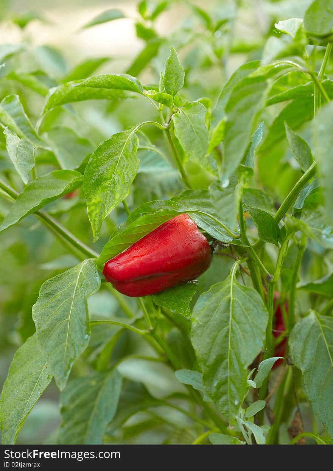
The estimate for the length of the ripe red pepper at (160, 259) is 0.09 metres.
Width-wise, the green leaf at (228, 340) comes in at 0.06 metres.
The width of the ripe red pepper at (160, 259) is 0.05 metres.
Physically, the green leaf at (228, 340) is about 0.12 metres in length.
